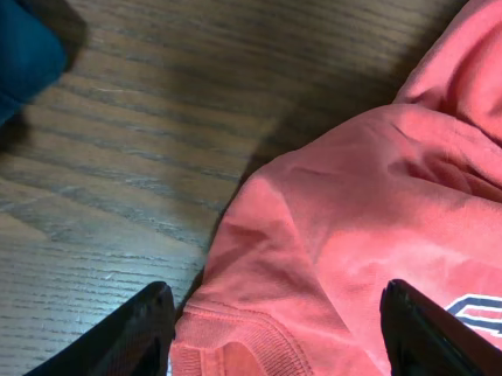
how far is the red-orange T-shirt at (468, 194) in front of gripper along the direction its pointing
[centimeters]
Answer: About 6.3cm along the axis.
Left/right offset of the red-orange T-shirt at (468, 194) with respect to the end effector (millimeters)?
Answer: 79mm to the right, approximately.
